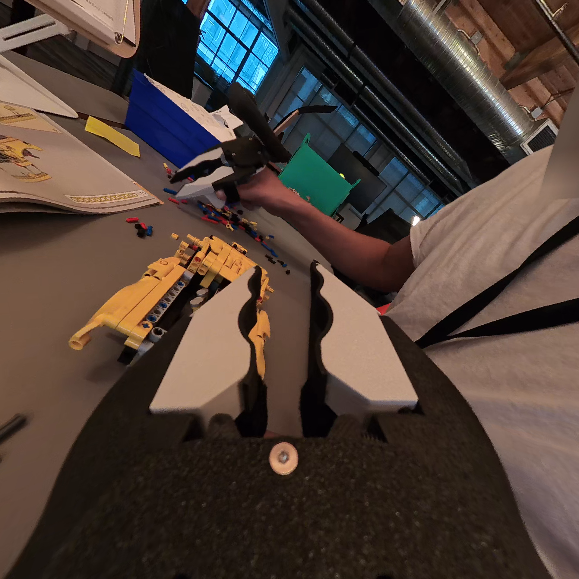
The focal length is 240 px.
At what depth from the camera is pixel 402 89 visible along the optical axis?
422.8 cm

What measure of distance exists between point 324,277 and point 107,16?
49.9 centimetres

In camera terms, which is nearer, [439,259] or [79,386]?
[79,386]

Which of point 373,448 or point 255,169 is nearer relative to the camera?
point 373,448

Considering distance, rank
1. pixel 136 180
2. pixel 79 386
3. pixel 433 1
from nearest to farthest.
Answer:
pixel 79 386, pixel 136 180, pixel 433 1

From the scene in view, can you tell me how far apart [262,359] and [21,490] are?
0.454 feet

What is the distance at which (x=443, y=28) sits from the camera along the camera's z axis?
2.550m

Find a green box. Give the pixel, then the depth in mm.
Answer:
(313,181), 1424 mm

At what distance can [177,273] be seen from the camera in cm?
20.3

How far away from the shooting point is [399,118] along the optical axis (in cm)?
482.2

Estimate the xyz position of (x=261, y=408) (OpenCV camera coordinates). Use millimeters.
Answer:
(-25, 107, 217)

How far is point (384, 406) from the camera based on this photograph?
6.4 centimetres

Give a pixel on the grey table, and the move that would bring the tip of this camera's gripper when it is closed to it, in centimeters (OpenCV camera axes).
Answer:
[47,266], offset (-18.7, -0.3, 3.5)

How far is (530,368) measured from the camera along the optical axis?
0.204m

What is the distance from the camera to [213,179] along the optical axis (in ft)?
1.252

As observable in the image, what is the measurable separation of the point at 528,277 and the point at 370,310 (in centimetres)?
24.5

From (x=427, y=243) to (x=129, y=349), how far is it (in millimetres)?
431

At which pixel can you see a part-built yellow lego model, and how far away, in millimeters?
(175, 291), 193 millimeters

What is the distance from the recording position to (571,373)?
0.182m

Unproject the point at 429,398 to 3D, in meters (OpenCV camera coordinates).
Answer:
(0.038, 0.029, 0.065)
